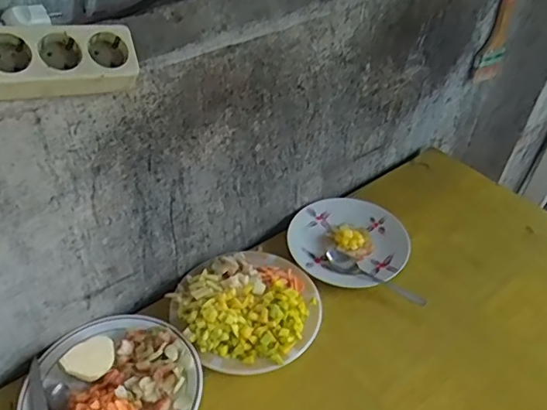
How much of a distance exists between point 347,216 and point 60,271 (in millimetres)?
512

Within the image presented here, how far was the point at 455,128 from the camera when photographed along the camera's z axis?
127.7 centimetres

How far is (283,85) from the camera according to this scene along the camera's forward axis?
0.756m

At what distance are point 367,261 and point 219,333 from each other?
0.291 meters

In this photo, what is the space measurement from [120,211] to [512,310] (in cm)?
60.8

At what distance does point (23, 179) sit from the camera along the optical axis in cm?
54.7

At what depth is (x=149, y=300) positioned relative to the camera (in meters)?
0.807

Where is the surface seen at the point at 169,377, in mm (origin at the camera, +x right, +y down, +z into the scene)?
(-136, 226, 672)

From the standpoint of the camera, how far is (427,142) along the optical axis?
3.952 ft

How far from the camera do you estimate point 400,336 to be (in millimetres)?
761

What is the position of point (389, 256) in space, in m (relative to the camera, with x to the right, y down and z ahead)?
(0.197, 0.088, 0.876)

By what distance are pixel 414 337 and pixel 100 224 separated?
18.53 inches

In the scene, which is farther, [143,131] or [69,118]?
[143,131]

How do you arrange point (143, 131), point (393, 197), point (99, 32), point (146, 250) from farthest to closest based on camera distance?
point (393, 197), point (146, 250), point (143, 131), point (99, 32)

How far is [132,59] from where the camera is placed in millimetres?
515

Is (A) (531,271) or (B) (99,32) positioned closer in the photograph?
(B) (99,32)

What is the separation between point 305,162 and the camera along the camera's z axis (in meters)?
0.900

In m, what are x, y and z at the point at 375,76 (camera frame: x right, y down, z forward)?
(0.178, -0.225, 0.903)

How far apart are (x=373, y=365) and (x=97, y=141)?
1.562 feet

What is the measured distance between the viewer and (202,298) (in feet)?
2.470

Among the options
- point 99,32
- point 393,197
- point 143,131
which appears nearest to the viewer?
point 99,32

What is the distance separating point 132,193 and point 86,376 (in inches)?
9.54

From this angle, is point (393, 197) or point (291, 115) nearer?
point (291, 115)
